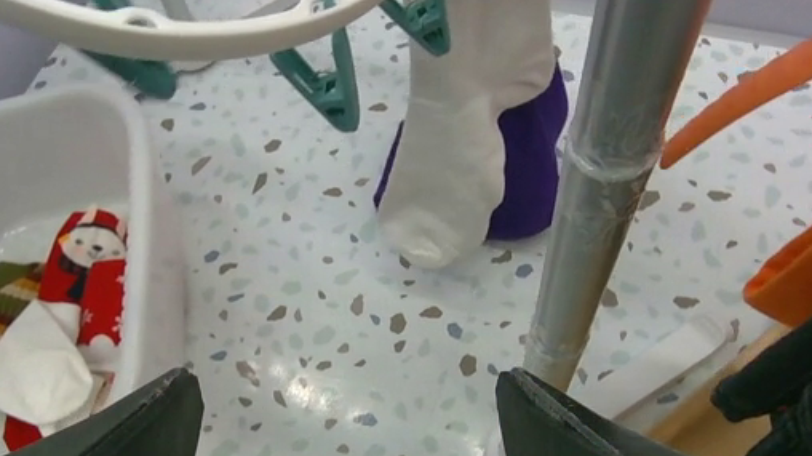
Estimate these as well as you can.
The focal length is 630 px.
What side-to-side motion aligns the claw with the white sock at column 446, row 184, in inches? Right: 2.7 in.
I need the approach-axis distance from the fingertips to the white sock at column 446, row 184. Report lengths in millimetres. 270 mm.
